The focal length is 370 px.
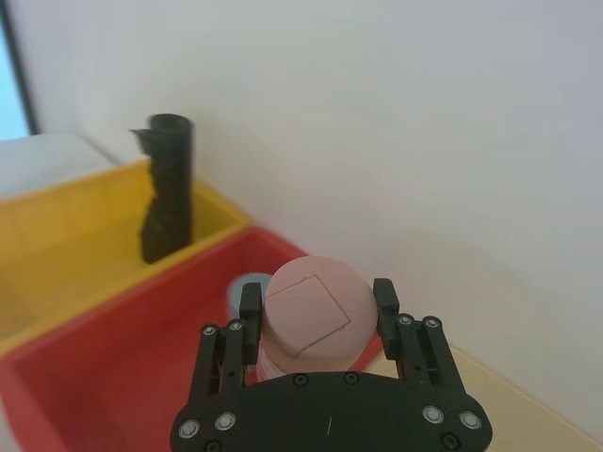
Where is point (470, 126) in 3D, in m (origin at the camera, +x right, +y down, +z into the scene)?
(0.099, -0.058, 0.213)

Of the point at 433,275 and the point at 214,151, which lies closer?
the point at 433,275

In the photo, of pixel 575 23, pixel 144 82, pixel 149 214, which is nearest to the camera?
pixel 575 23

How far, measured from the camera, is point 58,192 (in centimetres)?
38.7

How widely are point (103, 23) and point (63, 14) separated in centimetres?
11.7

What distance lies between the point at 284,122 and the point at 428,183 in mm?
135

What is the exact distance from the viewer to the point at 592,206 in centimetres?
18.9

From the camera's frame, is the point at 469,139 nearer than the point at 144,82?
Yes

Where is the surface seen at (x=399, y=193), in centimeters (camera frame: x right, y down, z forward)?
(7.2, -2.4, 26.8)

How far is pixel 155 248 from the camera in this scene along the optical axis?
38.8cm

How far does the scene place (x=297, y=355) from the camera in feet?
0.50

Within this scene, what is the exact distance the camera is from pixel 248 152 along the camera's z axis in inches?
14.41

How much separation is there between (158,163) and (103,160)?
0.29 meters

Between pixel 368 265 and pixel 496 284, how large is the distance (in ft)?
0.33

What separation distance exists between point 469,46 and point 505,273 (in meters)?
0.14

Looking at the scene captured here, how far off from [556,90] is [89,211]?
0.44m

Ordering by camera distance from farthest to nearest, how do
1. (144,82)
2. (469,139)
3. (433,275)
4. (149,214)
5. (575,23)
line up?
(144,82), (149,214), (433,275), (469,139), (575,23)

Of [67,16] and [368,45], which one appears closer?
[368,45]

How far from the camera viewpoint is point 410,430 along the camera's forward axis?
0.10 m

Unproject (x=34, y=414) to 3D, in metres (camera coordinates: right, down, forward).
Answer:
(-0.153, 0.109, 0.213)

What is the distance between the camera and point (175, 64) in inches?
15.25

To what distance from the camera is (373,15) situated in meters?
0.23

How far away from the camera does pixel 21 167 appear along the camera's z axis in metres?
0.52
